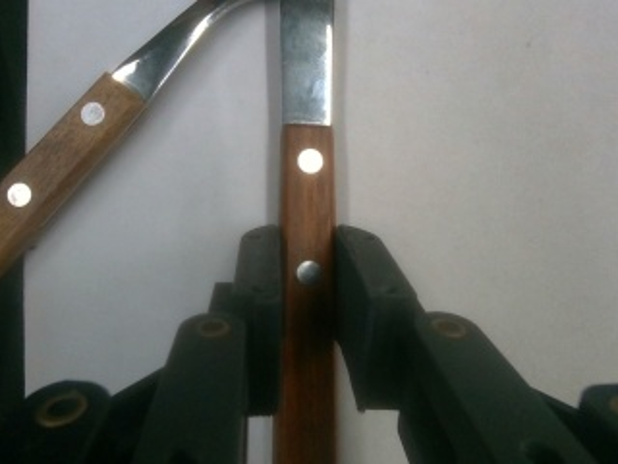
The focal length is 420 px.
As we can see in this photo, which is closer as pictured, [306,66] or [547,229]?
[306,66]

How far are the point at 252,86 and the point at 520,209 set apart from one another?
82mm

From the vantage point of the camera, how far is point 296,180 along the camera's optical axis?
93 millimetres

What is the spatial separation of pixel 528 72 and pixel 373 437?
10.9cm

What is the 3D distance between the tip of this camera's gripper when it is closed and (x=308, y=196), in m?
0.025

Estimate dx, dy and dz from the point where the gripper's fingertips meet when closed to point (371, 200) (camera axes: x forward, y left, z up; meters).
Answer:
(0.004, -0.019, 0.015)

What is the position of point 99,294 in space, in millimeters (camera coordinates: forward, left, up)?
(105, 55, -16)

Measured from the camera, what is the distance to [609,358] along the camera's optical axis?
4.75 inches

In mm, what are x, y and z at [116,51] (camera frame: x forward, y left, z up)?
(112, 53, 50)

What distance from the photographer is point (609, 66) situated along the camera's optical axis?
0.129 meters

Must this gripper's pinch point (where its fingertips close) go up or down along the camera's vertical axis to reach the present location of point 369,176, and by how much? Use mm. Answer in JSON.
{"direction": "up", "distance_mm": 22}

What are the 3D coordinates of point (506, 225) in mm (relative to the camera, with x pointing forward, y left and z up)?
(121, -54, 2)

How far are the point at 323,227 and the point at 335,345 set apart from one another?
2.5 cm

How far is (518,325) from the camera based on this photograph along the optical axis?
4.66 inches

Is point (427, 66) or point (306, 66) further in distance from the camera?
point (427, 66)

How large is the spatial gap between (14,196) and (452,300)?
0.117 metres

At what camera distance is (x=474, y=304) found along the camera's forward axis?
0.117m

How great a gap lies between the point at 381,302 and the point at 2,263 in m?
0.094

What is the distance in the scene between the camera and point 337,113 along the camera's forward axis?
0.118 meters

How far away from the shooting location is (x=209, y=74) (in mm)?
114

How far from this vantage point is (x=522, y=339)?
0.387ft

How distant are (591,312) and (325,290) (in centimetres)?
8.1

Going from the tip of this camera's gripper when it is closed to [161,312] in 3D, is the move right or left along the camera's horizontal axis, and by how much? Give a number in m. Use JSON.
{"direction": "left", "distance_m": 0.037}

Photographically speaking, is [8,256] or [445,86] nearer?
[8,256]

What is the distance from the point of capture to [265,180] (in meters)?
0.113
